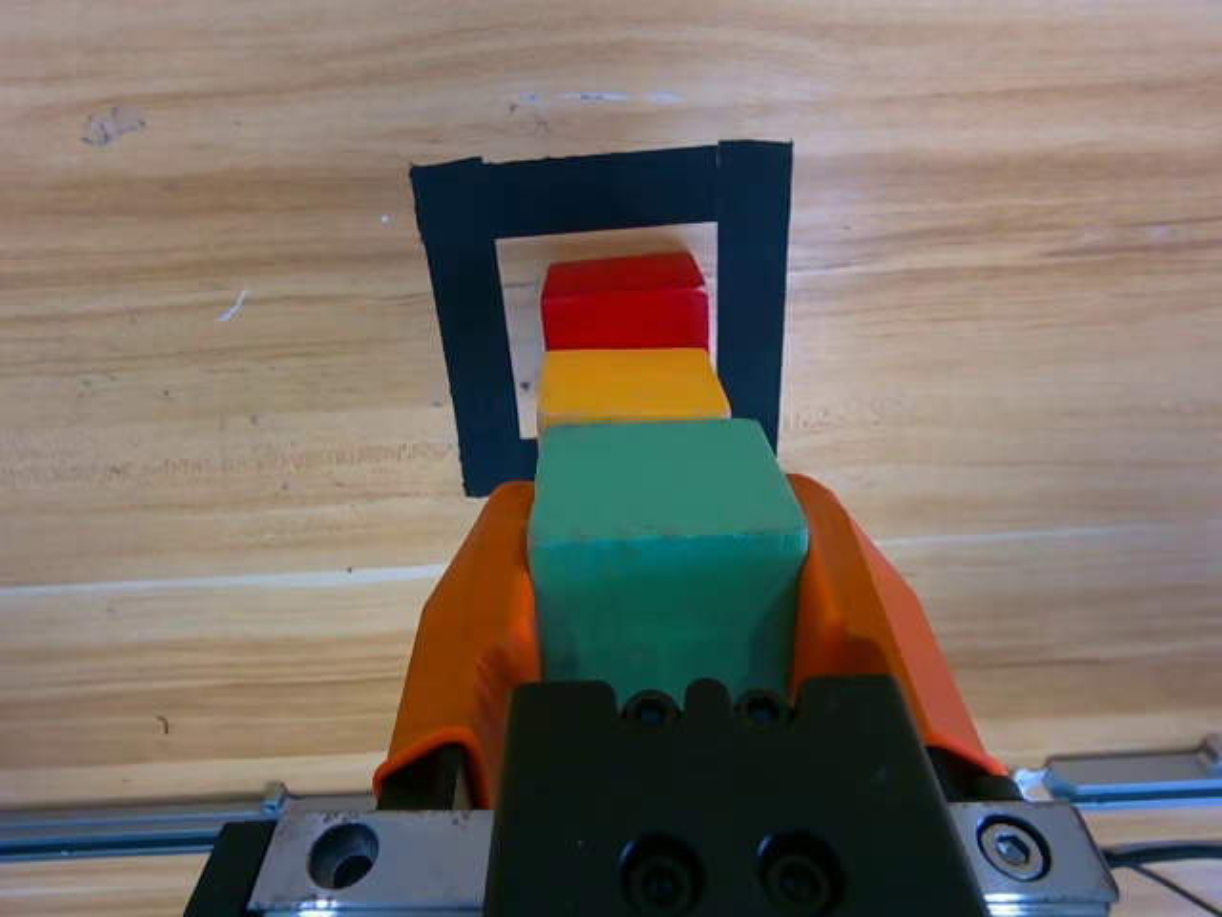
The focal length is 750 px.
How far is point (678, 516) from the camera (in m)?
0.115
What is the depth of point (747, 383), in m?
0.231
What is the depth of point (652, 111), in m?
0.195
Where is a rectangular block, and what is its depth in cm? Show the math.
Location: (669, 526)
Opposite edges: (529, 565), (804, 556)
Span in pixels = sqrt((804 - 529)**2 + (565 - 556)**2) = 275 px
True span ~ 4.1 cm
Depth = focal length * true span / span in pixels = 750 * 4.1 / 275 = 11.2 cm
